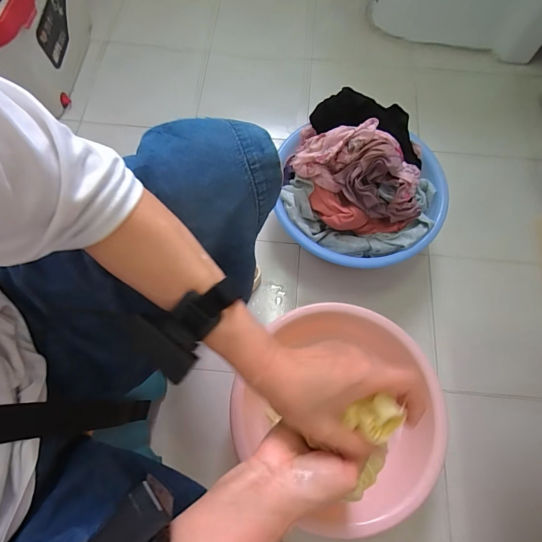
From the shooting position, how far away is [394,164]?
589 millimetres

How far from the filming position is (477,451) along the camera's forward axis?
67.0cm

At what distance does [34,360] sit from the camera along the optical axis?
33.4cm

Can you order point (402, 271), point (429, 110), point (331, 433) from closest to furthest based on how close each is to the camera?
point (331, 433) < point (402, 271) < point (429, 110)

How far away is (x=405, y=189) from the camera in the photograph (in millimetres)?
632

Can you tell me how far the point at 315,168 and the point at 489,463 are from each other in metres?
0.670

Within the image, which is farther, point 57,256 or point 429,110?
point 429,110

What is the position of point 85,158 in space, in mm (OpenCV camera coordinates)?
(-132, -80, 241)

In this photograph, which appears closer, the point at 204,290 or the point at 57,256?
the point at 204,290

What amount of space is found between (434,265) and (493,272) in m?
0.129

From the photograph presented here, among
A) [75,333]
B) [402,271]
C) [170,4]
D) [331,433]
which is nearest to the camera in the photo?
[331,433]

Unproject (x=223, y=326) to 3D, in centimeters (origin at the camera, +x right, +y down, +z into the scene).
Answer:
(-3.8, 4.5, 27.4)

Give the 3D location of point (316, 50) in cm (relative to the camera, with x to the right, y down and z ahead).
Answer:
(17.0, -81.7, 125.9)

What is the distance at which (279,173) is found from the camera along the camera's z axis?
0.326m

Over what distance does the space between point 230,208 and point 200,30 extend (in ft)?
3.158

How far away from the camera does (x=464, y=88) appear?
0.952 metres

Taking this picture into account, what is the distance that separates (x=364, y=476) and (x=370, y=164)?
1.604ft

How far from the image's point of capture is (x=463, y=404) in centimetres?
67.0

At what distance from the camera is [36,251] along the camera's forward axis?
0.248 m

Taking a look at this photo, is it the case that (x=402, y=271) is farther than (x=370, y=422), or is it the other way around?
(x=402, y=271)

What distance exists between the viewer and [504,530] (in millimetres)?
627

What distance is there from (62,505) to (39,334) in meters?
0.161

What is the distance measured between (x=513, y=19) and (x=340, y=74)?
1.556ft
